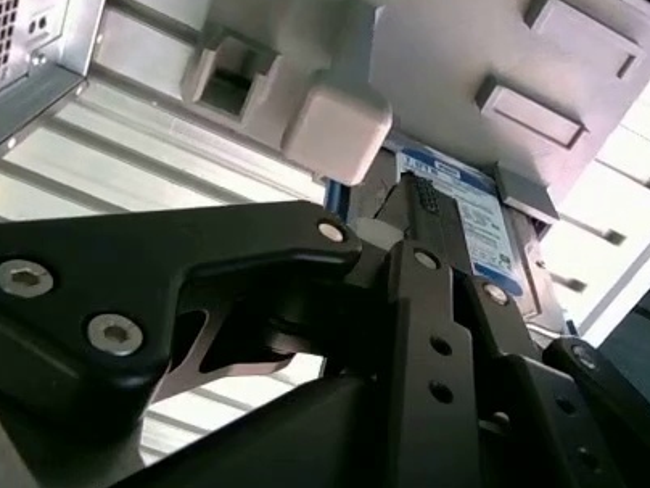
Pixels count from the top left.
- Can you tell how far pixel (366, 58) is from the camera?
- about 23.5 cm
- Depth of pixel (74, 10) from the viewer?
- about 32.0 cm
- Along the viewing direction, how far away is pixel (592, 359)?
- about 11.9 cm
- From the camera, how far is pixel (528, 342)?
- about 11.7 cm
- Report the depth value at pixel (345, 152).
- about 20.4 cm
- What's the length of the vector from pixel (592, 359) to pixel (74, 10)?
- about 29.7 cm
- Guess how far pixel (147, 356) is from the lens.
- about 7.7 cm
- distance camera pixel (182, 454)
- about 7.1 cm
